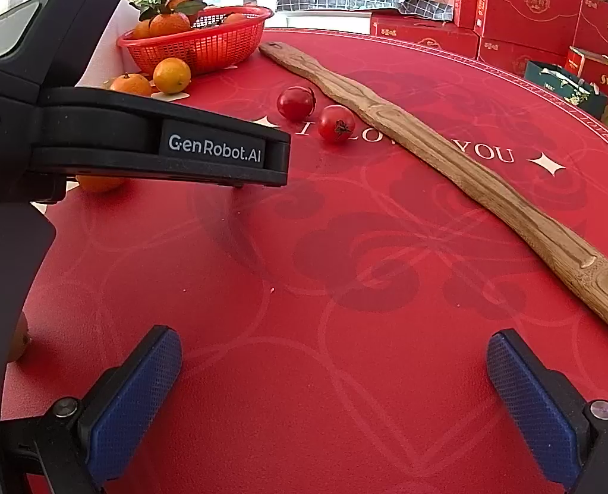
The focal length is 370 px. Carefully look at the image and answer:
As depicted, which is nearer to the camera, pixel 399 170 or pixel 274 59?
pixel 399 170

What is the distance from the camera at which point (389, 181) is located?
7.28 inches

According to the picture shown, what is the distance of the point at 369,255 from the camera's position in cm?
14.9

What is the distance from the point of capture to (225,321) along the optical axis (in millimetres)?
129

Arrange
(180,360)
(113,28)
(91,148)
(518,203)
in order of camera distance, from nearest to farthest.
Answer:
(91,148)
(180,360)
(518,203)
(113,28)

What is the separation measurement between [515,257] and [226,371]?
4.99 inches

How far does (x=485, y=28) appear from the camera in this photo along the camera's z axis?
1.056 m

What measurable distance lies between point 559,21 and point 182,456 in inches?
62.42

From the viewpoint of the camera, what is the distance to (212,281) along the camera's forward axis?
0.143m

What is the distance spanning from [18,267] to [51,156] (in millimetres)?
44

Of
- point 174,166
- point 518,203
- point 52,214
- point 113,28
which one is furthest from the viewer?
point 113,28

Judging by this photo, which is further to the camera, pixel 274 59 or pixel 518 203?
pixel 274 59

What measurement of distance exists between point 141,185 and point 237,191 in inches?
2.38

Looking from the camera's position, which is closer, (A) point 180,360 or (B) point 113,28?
(A) point 180,360

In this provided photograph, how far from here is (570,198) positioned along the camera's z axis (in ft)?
0.559

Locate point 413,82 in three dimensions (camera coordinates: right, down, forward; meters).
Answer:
(0.096, -0.145, 0.292)

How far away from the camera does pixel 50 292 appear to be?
139 mm

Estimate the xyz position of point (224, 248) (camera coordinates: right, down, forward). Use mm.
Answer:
(-34, 1, 155)

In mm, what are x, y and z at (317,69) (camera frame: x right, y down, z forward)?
(10, -156, 297)

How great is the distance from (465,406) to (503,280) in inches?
2.32

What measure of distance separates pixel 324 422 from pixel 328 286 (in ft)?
0.174

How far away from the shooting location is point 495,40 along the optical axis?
1.073 m

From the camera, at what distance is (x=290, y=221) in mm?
166
